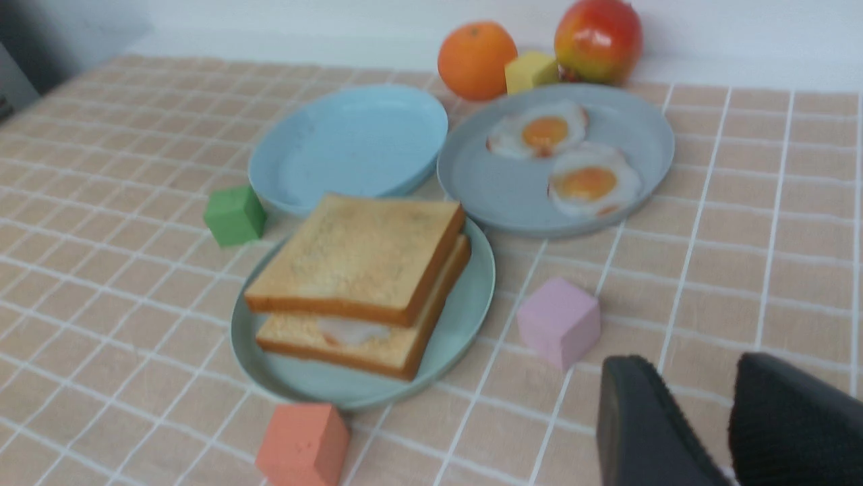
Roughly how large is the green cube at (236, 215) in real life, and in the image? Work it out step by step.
Actual size ≈ 4.8 cm
Opposite edges: (204, 222), (263, 210)
Size in the image = √((263 − 204)² + (222 − 210)²) = 60 px
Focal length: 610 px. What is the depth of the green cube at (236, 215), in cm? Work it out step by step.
Depth = focal length × actual size / size in the image = 610 × 4.8 / 60 = 48.8 cm
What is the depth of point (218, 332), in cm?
44.7
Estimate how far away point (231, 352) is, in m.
0.43
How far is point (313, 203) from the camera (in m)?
0.53
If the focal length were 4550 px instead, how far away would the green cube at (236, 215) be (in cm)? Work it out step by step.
Depth = focal length × actual size / size in the image = 4550 × 4.8 / 60 = 364.0 cm
